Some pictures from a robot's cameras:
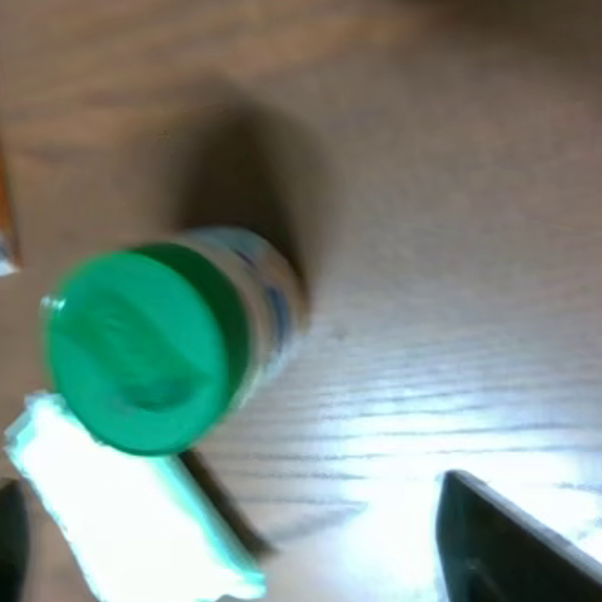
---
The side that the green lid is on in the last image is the left.
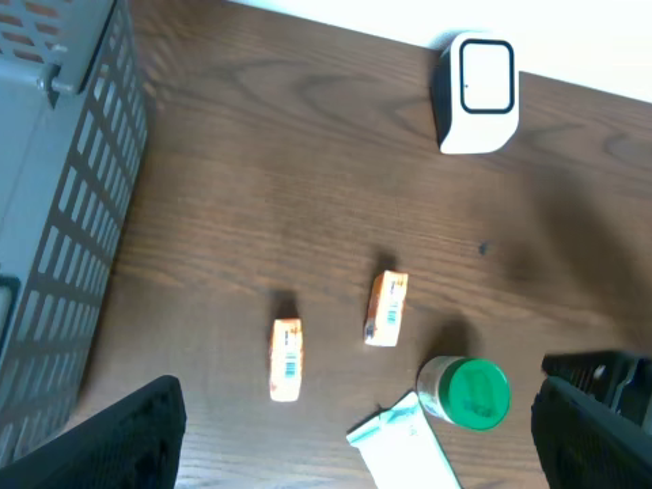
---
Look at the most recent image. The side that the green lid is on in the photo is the right.
